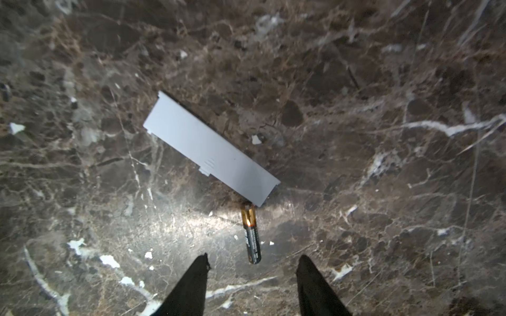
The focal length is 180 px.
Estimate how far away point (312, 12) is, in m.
0.114
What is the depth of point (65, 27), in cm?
10.2
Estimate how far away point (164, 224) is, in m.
0.132
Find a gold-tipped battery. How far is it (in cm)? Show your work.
Position in the image: (246, 207)
Edges: (247, 202), (255, 263)
Size in pixels = sqrt((255 - 247)**2 + (263 - 202)**2) = 62 px
Actual size ~ 4.6 cm
Distance from the camera = focal length * actual size / size in pixels = 180 * 4.6 / 62 = 13.4 cm
